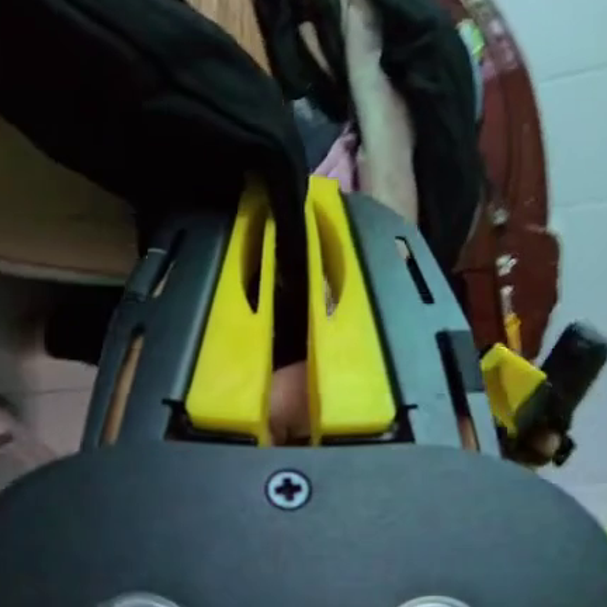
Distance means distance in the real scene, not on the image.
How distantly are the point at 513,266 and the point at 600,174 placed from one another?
567mm

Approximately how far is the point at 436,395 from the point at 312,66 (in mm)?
725

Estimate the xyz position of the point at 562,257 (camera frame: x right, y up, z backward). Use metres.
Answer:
(1.009, 0.116, -1.366)

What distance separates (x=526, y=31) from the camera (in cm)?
133.3

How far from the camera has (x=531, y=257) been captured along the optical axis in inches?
50.96

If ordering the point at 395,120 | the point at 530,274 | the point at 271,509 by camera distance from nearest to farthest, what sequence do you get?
the point at 271,509 → the point at 395,120 → the point at 530,274

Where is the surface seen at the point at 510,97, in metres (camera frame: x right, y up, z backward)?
(0.860, 0.770, -1.319)

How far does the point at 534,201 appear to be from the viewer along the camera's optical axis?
51.91 inches

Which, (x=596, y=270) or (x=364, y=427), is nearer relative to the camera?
(x=364, y=427)

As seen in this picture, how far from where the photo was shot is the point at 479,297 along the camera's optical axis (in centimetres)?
125.2

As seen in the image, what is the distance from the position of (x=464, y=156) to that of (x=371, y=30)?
31.7 centimetres

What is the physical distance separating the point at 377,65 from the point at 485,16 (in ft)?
4.075

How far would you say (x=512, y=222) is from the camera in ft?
4.308

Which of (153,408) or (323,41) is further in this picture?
(323,41)

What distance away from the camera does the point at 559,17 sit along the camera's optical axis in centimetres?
125.1

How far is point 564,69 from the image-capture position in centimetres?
128.3

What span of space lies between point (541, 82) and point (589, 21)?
42.1 centimetres

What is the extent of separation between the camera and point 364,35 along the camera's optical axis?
650mm

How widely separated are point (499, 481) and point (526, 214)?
5.059 feet

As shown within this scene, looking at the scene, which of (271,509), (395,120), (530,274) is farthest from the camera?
(530,274)

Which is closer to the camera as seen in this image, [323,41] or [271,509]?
[271,509]

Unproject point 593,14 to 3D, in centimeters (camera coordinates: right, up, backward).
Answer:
(137.6, 117.5, -117.7)

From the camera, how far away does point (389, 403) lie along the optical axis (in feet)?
0.238
